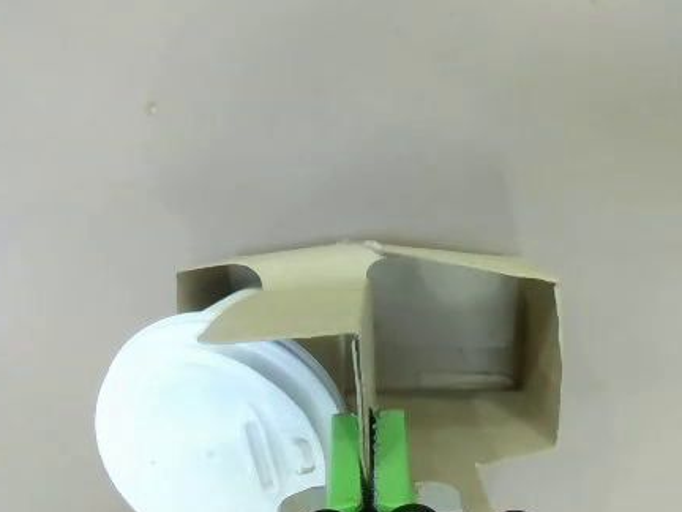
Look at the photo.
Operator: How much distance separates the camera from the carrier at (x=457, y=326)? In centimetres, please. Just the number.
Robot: 33.3
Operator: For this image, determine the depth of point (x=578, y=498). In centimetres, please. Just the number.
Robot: 33.5
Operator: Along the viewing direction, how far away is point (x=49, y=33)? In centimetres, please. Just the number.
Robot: 34.1
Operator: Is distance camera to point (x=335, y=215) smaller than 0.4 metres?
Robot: Yes
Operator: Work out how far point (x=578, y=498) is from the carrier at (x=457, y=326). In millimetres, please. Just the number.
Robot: 149
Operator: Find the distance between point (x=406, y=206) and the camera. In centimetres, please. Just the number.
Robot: 32.9
